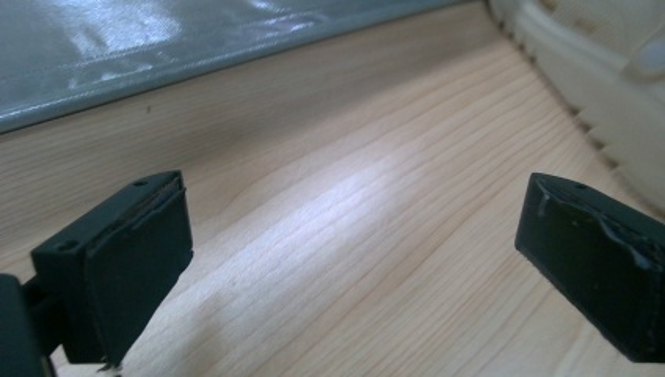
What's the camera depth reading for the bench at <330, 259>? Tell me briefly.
Looks like 14.7 cm.
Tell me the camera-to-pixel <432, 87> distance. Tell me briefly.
Somewhere near 22.6 cm.
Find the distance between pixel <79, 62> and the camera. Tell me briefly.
About 17.1 cm.
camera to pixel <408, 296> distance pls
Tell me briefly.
It's roughly 14.6 cm from the lens.
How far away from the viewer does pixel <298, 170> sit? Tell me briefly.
Pixel <298, 170> sits about 16.9 cm away.
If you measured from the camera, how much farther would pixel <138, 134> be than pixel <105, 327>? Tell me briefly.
9.9 cm behind.
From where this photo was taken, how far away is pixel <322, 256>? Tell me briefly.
About 14.8 cm from the camera.
